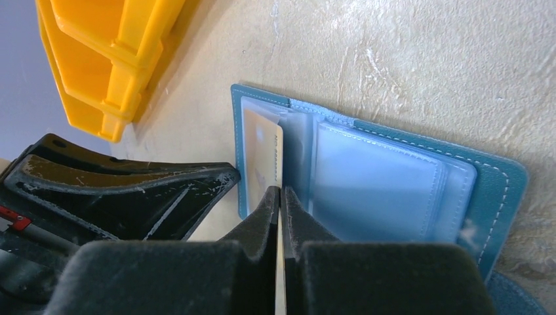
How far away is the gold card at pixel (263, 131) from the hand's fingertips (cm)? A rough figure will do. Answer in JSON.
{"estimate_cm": 4}
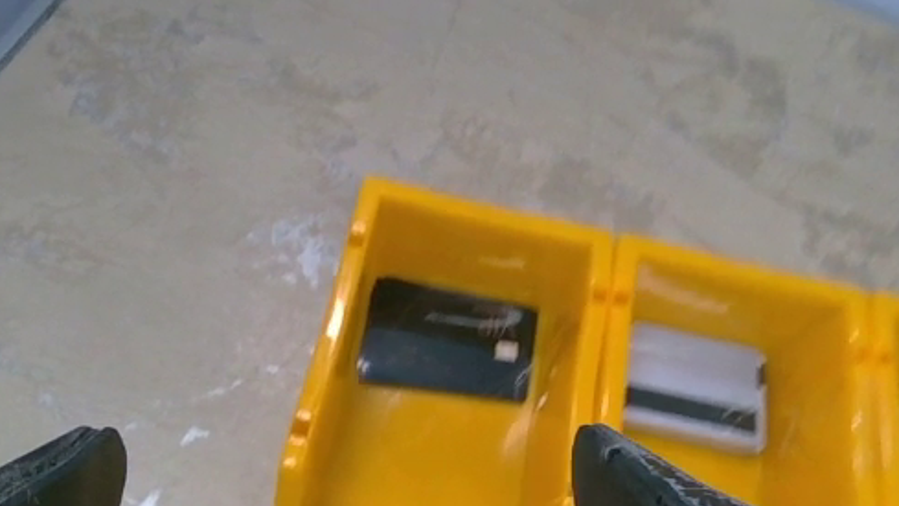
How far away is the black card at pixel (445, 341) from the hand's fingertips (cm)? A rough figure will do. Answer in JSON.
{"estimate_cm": 27}
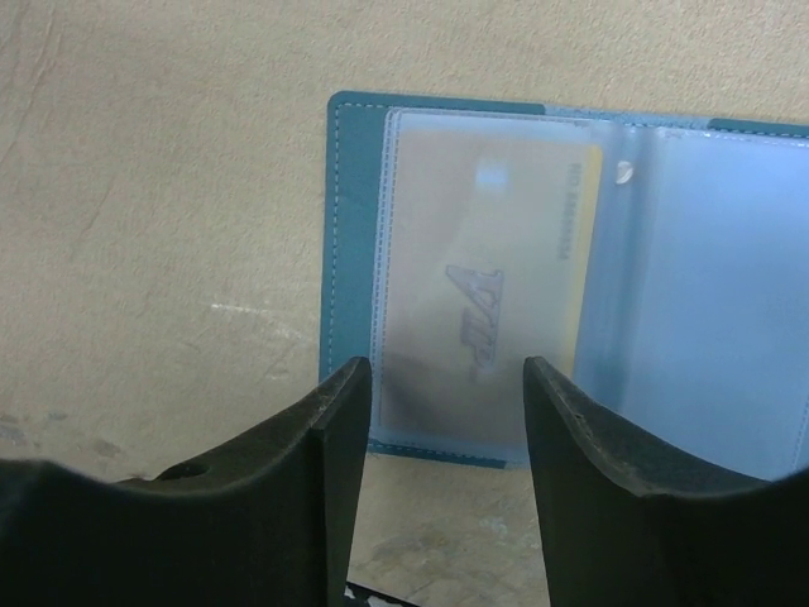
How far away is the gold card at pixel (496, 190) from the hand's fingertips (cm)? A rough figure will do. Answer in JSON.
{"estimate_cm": 5}
